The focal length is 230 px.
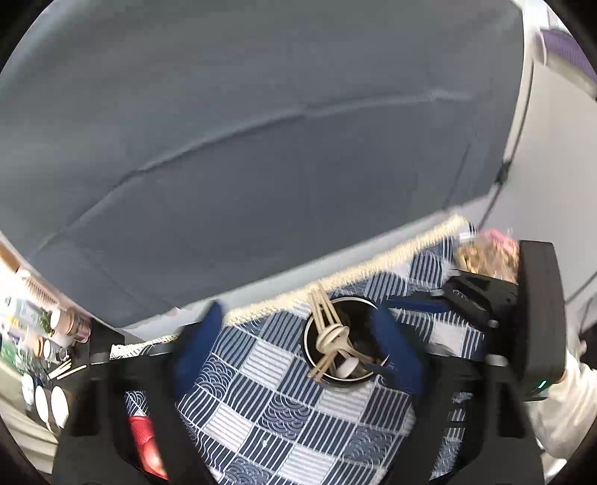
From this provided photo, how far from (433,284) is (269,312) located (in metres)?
0.338

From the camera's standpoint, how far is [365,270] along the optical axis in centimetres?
46.2

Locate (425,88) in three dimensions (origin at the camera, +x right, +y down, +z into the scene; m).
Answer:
(0.199, -0.242, 0.259)

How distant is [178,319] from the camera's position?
0.470 m

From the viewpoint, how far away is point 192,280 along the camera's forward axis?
15.99 inches

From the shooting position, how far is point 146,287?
375mm

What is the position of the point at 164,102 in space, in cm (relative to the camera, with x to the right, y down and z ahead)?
(-14.6, -15.5, 18.6)

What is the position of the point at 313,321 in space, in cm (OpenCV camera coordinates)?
(1.8, 9.0, 25.4)

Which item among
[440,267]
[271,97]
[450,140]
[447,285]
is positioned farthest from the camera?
[440,267]

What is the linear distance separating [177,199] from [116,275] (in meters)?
0.216

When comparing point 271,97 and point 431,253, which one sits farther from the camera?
point 431,253

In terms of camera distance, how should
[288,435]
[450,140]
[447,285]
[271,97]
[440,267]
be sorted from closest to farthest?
[447,285] < [271,97] < [288,435] < [450,140] < [440,267]

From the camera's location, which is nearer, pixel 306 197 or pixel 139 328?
pixel 306 197

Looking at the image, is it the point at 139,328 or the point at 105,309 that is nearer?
the point at 105,309

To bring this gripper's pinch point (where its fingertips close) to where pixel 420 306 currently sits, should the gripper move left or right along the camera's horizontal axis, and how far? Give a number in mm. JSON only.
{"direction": "right", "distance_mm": 112}

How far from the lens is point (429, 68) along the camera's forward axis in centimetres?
23.3

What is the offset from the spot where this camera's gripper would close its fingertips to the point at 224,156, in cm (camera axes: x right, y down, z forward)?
(-9.1, -14.2, 13.1)

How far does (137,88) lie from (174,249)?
0.829 feet

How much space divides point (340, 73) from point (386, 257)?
372mm

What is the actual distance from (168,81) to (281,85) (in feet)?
0.426

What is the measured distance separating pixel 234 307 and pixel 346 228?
0.281 meters

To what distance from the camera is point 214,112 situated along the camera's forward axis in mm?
218

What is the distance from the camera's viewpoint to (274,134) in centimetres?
26.2

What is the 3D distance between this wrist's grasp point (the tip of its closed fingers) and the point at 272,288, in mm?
351

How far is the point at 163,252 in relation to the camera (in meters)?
0.333

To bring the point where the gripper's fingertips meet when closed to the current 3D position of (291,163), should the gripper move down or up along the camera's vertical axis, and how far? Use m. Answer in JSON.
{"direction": "up", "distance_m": 0.143}

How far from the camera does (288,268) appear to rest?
0.475m
